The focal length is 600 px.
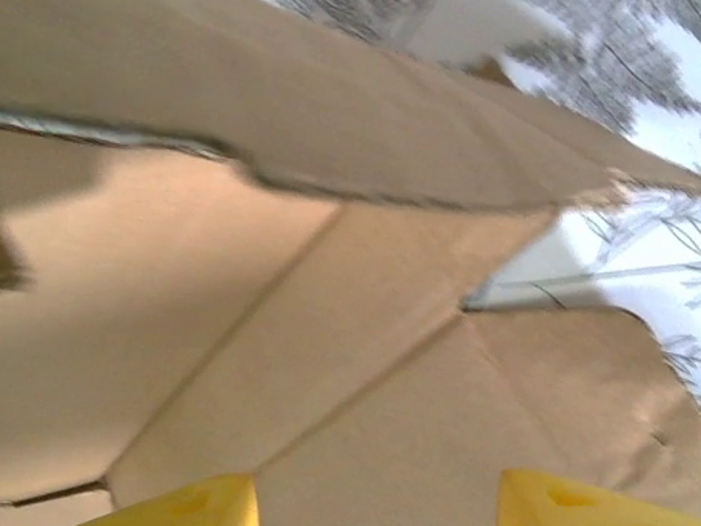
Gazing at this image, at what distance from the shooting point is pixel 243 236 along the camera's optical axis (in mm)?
191

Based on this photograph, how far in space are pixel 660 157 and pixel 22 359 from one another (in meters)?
0.20

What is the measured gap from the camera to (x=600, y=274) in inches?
5.79

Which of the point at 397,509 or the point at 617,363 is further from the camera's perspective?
the point at 397,509

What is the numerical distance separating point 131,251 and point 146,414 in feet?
0.48

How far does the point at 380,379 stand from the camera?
206 millimetres

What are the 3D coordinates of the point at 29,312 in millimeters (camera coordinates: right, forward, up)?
(-94, 178, -15)

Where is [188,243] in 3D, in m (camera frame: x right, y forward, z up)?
(-0.049, 0.182, 0.006)

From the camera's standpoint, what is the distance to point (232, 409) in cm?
26.4

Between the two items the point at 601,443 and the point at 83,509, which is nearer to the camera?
the point at 601,443

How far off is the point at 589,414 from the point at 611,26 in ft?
0.30

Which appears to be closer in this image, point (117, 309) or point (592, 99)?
point (592, 99)

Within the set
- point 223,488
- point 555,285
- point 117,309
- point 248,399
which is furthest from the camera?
point 248,399

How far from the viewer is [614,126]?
0.14 meters

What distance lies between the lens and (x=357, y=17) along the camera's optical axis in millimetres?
180

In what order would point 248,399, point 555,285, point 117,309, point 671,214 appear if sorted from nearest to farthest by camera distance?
1. point 671,214
2. point 555,285
3. point 117,309
4. point 248,399

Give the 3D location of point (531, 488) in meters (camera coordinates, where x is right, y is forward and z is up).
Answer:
(0.025, 0.080, -0.031)

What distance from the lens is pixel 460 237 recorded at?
16.9 cm

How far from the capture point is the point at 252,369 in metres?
0.25

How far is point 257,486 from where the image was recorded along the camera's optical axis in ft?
0.90

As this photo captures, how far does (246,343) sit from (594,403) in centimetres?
14.3

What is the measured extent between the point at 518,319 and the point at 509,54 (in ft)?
0.23

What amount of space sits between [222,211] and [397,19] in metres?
0.07
